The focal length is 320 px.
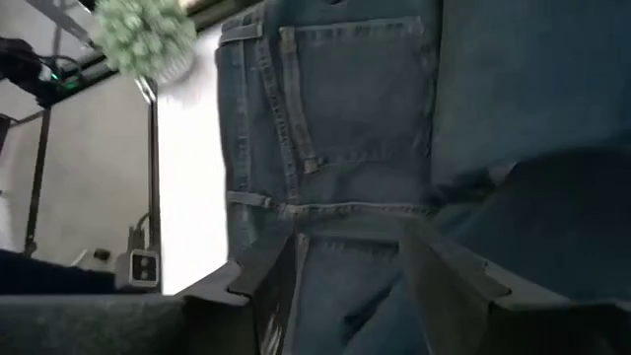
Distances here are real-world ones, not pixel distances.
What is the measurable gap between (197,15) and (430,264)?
67.8cm

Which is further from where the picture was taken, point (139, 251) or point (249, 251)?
point (139, 251)

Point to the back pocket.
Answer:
[360,94]

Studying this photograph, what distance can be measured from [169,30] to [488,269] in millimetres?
583

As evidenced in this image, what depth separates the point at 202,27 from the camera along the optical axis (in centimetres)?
61.7

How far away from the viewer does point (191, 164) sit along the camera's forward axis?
1.679 feet

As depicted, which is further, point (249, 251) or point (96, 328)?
point (249, 251)

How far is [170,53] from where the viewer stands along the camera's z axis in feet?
1.742

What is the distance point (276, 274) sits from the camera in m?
0.074

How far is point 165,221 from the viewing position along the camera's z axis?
0.486 m

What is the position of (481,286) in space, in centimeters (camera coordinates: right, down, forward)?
(3.2, 2.1, 6.2)

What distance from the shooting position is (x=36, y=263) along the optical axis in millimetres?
789

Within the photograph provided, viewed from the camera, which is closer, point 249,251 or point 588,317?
point 588,317

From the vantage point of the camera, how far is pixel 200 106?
553mm

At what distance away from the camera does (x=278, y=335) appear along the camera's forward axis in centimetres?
8.0

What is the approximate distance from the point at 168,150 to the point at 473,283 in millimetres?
557

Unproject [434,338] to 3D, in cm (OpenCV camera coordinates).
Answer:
(3.0, 4.0, 8.0)
